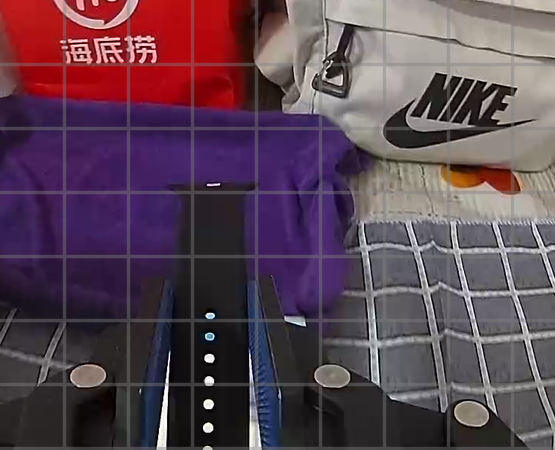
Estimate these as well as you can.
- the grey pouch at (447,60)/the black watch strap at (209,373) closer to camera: black watch strap
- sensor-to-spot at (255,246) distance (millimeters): 341
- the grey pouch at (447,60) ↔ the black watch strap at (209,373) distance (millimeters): 331
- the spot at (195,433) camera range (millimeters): 95
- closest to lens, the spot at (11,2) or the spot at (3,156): spot at (11,2)
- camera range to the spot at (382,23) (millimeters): 337
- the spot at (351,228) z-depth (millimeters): 361
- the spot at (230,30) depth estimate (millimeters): 360
